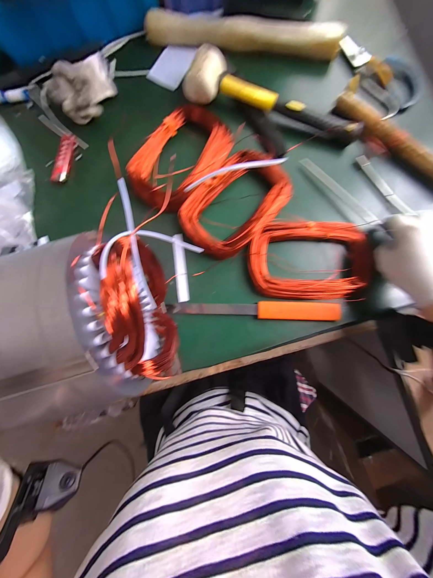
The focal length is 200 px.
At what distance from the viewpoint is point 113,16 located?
1.121 feet

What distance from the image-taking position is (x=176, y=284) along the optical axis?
323 mm

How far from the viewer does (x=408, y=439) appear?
503 millimetres

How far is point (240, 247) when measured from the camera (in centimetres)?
31.4

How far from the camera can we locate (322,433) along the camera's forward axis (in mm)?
958

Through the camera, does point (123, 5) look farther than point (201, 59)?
Yes

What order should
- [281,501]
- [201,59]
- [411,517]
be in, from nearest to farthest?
1. [281,501]
2. [411,517]
3. [201,59]

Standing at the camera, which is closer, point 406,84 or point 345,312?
point 345,312

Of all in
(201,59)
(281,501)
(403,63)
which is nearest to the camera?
(281,501)

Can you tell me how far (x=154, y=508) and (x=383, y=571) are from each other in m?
0.187

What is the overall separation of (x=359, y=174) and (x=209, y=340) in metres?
0.365

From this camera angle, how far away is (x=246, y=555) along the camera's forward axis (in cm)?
15.9

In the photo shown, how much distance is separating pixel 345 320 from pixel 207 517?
28.0 cm

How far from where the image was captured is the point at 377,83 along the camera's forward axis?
337 mm

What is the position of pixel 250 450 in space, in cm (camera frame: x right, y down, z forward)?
(3.7, 17.4, 21.7)

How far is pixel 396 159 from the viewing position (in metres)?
0.325

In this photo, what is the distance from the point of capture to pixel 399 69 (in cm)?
33.4

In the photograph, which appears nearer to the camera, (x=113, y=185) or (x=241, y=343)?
(x=241, y=343)

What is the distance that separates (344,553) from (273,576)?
2.17 inches

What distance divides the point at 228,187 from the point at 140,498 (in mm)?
410

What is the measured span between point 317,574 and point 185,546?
4.04 inches

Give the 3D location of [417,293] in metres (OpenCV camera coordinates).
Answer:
(0.238, 0.005, 0.238)

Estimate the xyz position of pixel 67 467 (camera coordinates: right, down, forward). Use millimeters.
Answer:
(-138, 165, 186)
